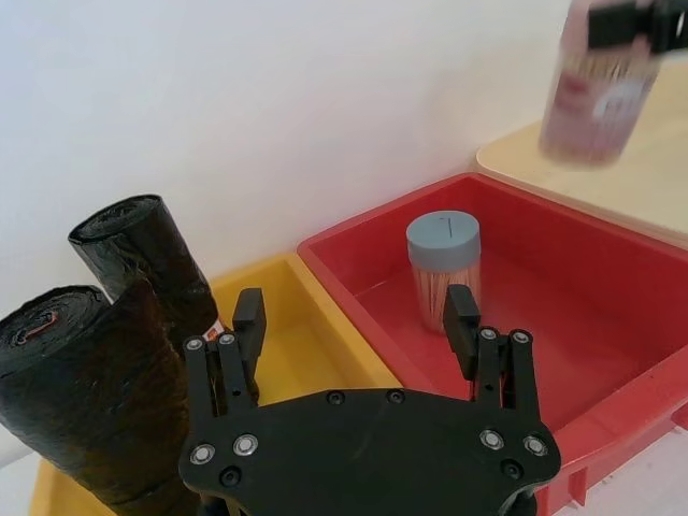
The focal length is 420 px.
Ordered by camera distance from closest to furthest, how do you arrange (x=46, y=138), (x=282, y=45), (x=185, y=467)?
(x=185, y=467) → (x=46, y=138) → (x=282, y=45)

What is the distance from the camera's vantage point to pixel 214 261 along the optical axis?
12.77 inches

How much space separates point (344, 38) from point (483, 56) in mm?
150

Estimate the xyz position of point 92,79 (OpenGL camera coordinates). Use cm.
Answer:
(-14.9, 10.8, -24.9)

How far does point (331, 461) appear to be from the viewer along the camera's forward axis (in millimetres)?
98

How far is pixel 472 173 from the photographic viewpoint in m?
0.416

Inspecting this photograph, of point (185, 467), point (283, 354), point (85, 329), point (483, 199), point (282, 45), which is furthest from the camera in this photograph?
point (483, 199)

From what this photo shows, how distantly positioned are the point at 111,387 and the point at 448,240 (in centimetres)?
22.5

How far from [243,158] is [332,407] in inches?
9.50

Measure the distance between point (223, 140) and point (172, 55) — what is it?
61 mm

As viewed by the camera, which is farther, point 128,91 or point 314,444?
point 128,91

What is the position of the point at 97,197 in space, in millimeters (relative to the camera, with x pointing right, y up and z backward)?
(-158, 40, -270)

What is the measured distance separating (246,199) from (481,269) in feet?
0.727

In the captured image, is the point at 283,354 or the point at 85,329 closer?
the point at 85,329

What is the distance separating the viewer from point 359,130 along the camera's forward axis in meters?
0.355

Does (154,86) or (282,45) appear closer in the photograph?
(154,86)

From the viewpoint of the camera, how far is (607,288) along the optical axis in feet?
1.007

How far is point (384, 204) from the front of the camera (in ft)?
1.288

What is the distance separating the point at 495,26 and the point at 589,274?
0.242 m

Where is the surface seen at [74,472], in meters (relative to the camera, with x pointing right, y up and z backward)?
(-0.101, -0.080, -0.158)

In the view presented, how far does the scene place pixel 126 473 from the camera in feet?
0.536

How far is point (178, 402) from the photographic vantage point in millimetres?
176

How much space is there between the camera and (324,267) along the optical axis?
33.2 cm
